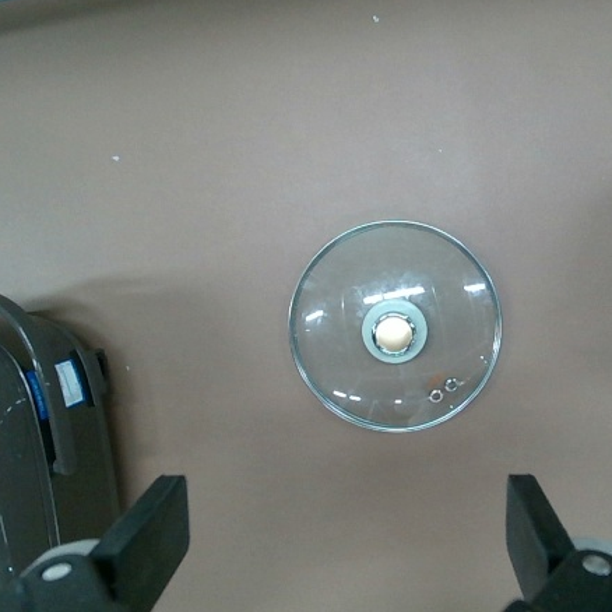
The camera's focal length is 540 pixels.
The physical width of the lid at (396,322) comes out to 24.0 centimeters.
